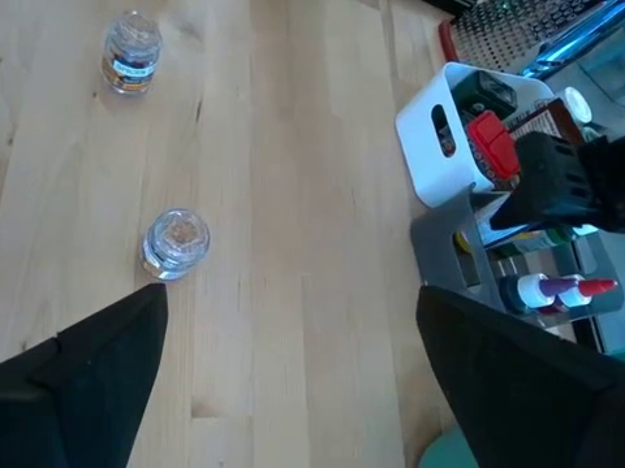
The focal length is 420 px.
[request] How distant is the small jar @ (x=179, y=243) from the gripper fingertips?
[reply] 17.5 centimetres
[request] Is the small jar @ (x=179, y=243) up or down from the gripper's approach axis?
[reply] down
